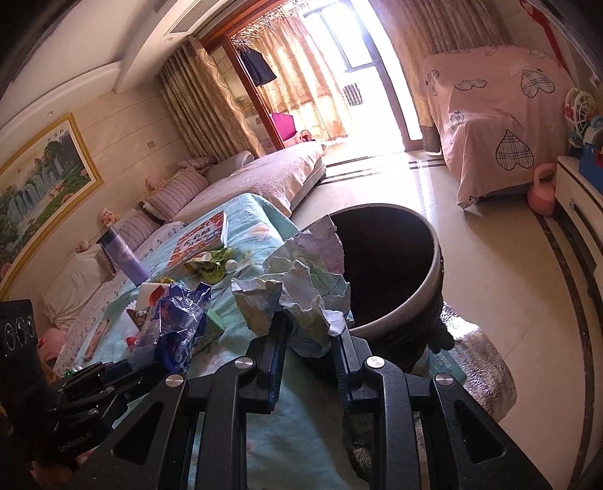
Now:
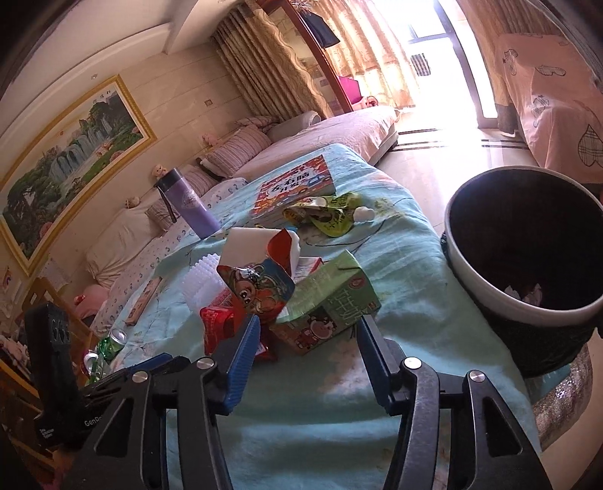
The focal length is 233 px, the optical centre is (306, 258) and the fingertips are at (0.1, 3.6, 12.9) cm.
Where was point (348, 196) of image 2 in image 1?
[225, 251]
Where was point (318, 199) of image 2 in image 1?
[207, 254]
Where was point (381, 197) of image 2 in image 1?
[249, 249]
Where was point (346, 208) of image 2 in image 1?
[223, 260]
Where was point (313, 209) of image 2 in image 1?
[201, 263]
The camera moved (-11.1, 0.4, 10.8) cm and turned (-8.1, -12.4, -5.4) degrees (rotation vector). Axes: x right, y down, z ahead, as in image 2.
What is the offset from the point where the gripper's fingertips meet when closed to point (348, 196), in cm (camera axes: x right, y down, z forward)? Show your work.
Same point in image 1: (225, 251)
Lens distortion: too large to triangulate
Depth by eye: about 31.2 cm
Right of the camera: about 5.8 cm
Down from the camera: about -8.6 cm
From the fingertips = (right, down, depth) - fingertips = (5.8, -8.6, 31.2) - (0.1, 3.6, 12.9) = (5.7, -12.2, 18.3) cm
Between the fingers? no
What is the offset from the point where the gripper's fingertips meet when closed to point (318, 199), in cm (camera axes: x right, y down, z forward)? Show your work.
Same point in image 1: (207, 254)
Lens distortion: too large to triangulate
Depth by eye: about 33.8 cm
Right of the camera: about 1.8 cm
Down from the camera: about -8.7 cm
From the fingertips = (right, down, depth) - fingertips = (1.8, -8.7, 33.8) - (0.1, 3.6, 12.9) = (1.7, -12.3, 20.9) cm
Between the fingers? no
